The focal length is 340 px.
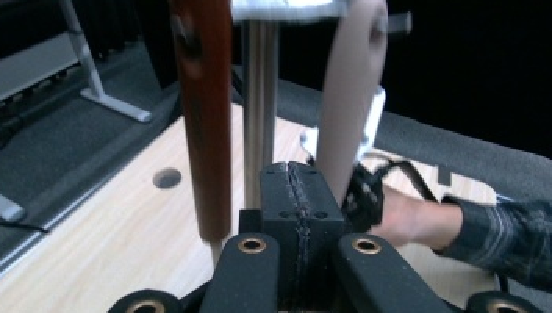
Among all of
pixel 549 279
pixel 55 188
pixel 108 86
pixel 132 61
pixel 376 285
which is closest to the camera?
pixel 376 285

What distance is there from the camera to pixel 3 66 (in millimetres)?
1429

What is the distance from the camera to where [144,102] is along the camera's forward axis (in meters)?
1.907

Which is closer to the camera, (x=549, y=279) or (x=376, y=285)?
(x=376, y=285)

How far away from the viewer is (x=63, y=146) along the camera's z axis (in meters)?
1.606

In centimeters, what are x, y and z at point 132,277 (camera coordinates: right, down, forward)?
(-19.7, 16.6, 44.9)

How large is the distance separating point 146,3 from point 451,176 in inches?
55.38

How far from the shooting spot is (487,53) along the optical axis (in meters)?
1.258

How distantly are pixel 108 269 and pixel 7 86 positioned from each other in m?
1.481

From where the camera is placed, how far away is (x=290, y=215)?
0.270 feet

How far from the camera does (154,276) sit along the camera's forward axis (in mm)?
452

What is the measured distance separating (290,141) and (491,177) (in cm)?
128.4

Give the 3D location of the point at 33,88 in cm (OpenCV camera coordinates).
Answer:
(-142.6, -40.1, 192.6)

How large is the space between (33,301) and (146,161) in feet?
0.909

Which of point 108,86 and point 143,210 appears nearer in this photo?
point 143,210

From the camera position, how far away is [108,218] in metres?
0.518

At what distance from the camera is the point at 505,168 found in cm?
160.0
